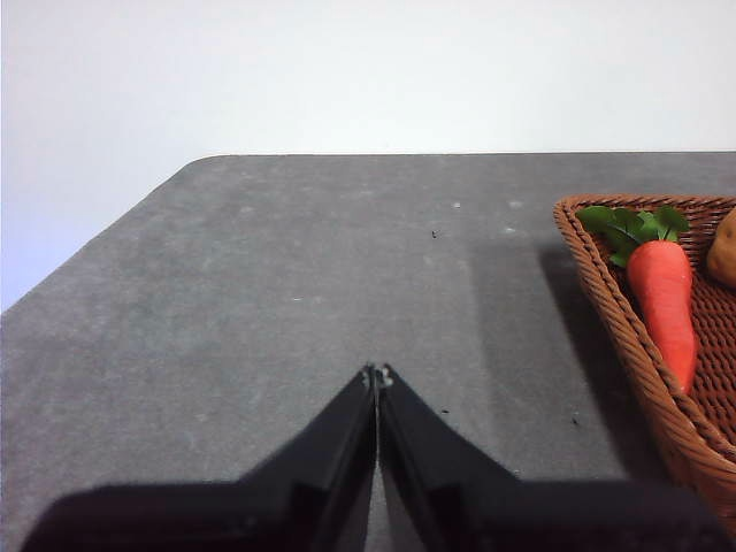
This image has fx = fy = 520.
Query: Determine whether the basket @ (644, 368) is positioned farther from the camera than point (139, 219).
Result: no
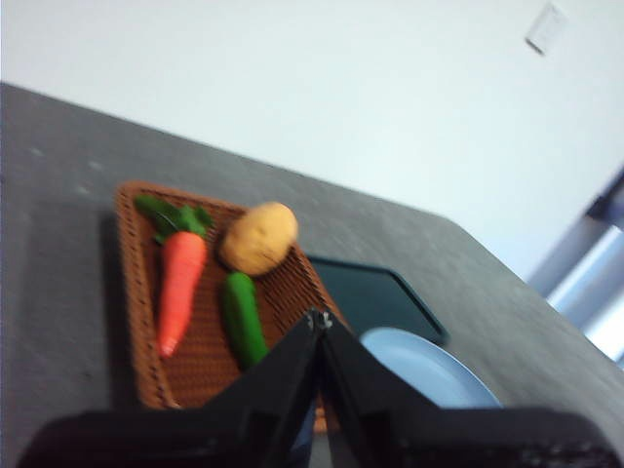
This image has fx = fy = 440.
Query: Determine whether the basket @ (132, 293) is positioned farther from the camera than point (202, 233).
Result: no
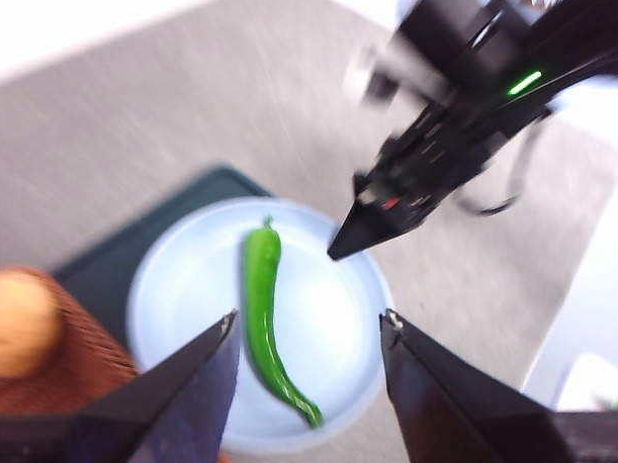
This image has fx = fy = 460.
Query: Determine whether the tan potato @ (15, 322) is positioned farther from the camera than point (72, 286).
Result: no
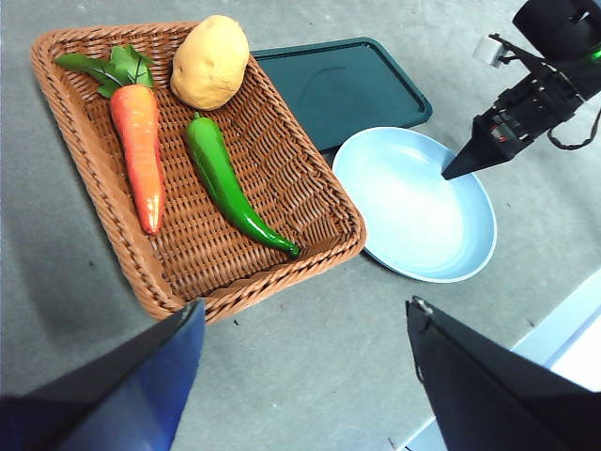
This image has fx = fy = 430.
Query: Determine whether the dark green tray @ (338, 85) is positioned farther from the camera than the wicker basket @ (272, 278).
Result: yes
